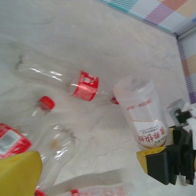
1. How far is it from the fingertips to the long red-labelled bottle at (58, 78) in millimetres?
316 millimetres
2. How far off is the pale bottle at (141, 115) from the hand's fingertips in millimetres?
173 millimetres
